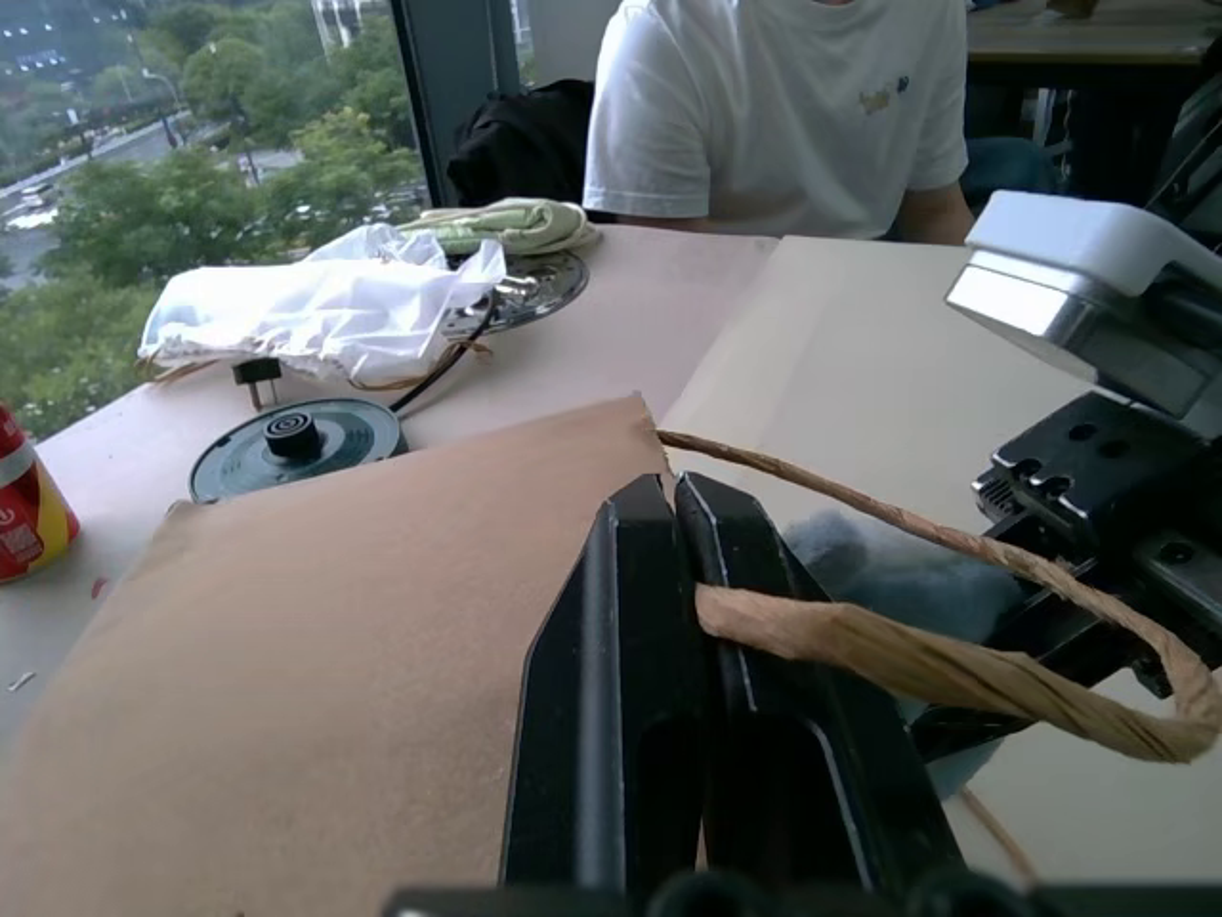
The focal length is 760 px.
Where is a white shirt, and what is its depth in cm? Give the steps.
Position in the image: (757, 115)
Opposite edges: (592, 119), (961, 119)
Span in the image = 961 − 592 = 369 px
Real span ≈ 40.4 cm
Distance from the camera = focal length × real span / span in the image = 760 × 40.4 / 369 = 83.2 cm
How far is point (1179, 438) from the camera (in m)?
0.14
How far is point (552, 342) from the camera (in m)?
0.55
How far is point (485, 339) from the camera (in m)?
0.56
